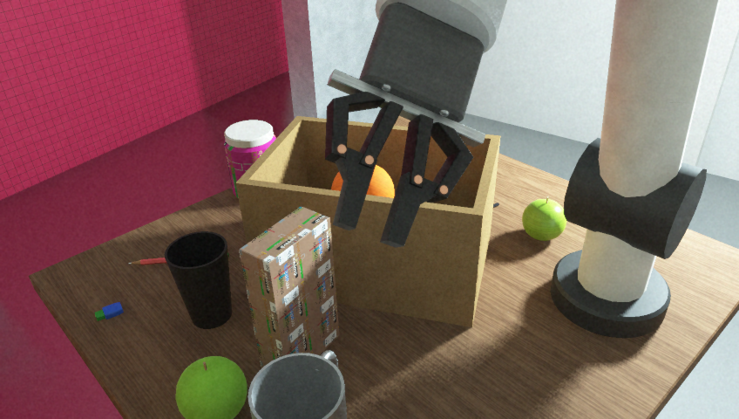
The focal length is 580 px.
[request] I'm wondering how far point x=402, y=294 is from the plug at x=109, y=312. Measure in mm. Leave out the unit.
[reply] 383
[request] I'm wondering how far the cup at x=204, y=280 is from the mug at x=299, y=388. Measure in mm. Leave out the unit.
[reply] 191
[request] I'm wondering how far point x=157, y=250 is from the box at x=292, y=286. Measure in mm. Leave out the unit.
[reply] 367
[request] I'm wondering how far point x=30, y=328 is from point x=493, y=316. Measure in mm. Leave out the unit.
[reply] 1806
